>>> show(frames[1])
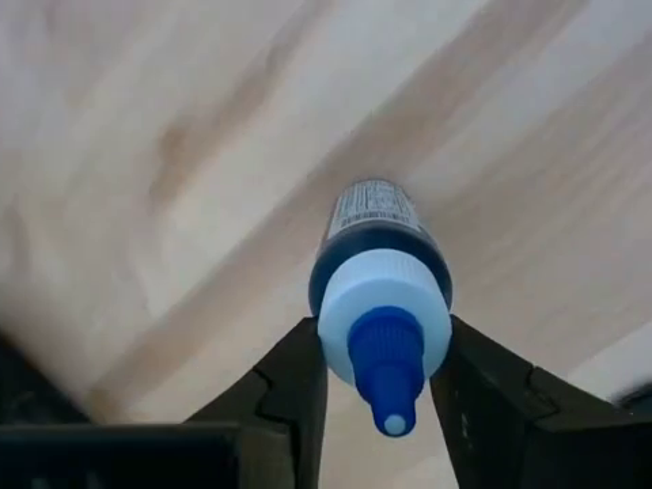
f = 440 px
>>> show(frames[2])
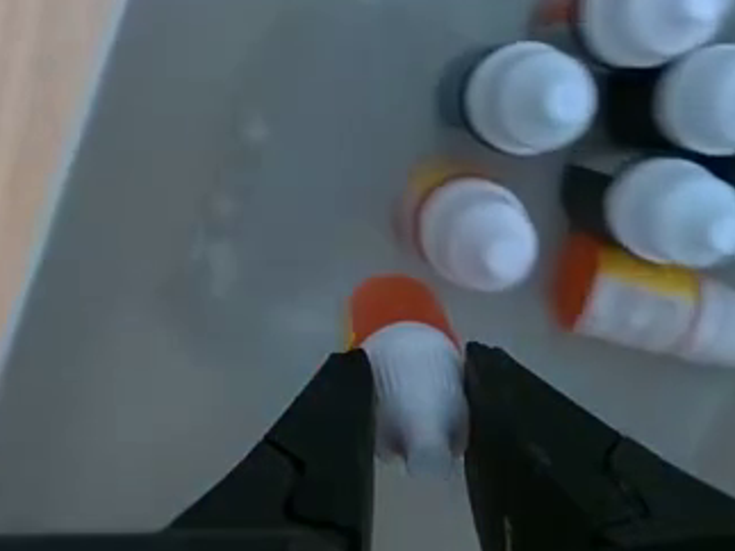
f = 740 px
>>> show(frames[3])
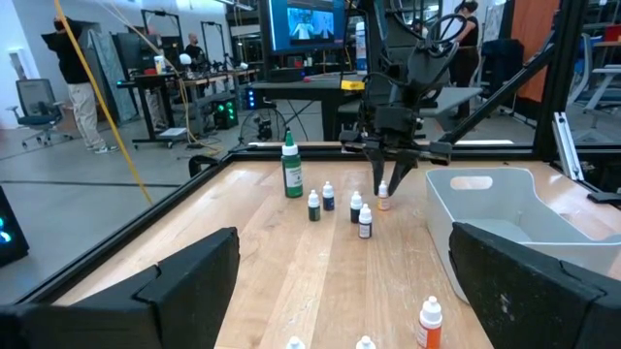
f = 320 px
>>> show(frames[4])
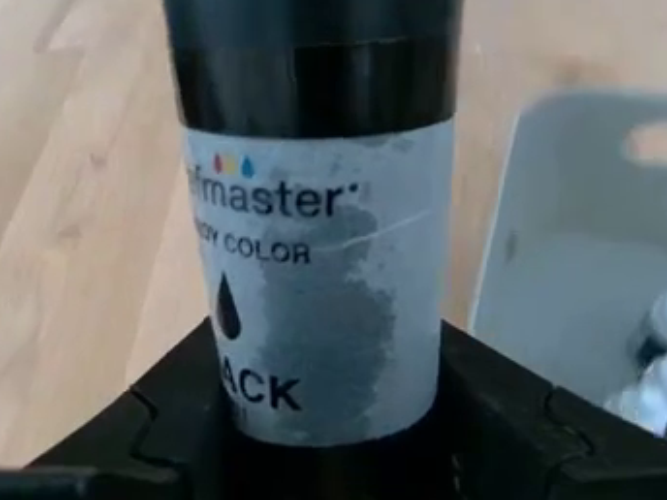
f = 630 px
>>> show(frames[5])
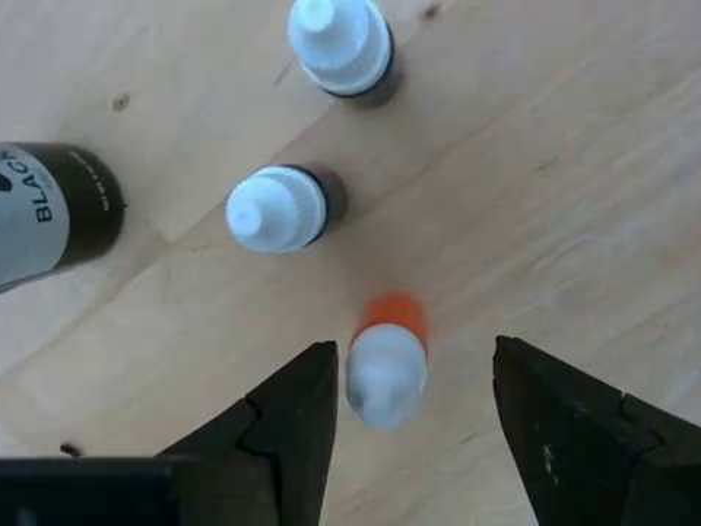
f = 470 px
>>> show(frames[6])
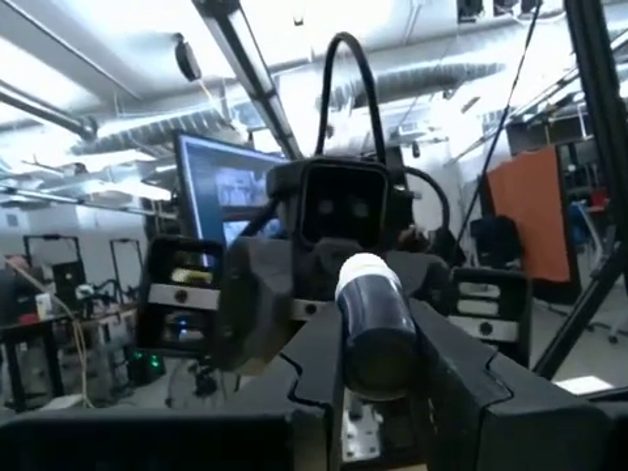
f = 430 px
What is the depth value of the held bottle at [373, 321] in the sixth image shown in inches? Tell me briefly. Depth: 3.4 inches.
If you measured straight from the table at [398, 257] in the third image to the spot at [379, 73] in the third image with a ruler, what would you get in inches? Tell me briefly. Close to 12.6 inches.
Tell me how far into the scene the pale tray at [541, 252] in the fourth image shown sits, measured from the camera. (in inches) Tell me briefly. Depth: 11.4 inches.
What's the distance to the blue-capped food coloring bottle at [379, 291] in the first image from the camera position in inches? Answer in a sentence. It's 3.4 inches away.
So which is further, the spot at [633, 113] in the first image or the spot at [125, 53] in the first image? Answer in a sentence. The spot at [125, 53] in the first image is further.
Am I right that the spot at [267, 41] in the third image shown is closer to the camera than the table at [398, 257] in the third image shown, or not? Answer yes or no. No
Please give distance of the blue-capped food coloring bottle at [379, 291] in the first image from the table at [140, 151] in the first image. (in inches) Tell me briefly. Roughly 6.3 inches in a straight line.
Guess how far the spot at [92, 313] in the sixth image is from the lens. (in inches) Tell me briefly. Maybe 173.0 inches.
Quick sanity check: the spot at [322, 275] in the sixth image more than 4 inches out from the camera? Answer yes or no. Yes
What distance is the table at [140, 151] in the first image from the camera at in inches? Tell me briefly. Roughly 8.0 inches from the viewpoint.
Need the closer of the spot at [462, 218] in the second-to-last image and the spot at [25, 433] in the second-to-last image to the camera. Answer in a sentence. Pretty sure it's the spot at [462, 218] in the second-to-last image.
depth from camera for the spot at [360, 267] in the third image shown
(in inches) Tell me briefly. 15.1 inches.
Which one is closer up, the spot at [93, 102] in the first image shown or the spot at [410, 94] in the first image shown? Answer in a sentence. The nearer one is the spot at [410, 94] in the first image shown.
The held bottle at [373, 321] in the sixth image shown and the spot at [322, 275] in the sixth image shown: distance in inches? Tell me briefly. Straight line: 4.8 inches.
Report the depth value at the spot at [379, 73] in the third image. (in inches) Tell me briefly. Depth: 21.5 inches.
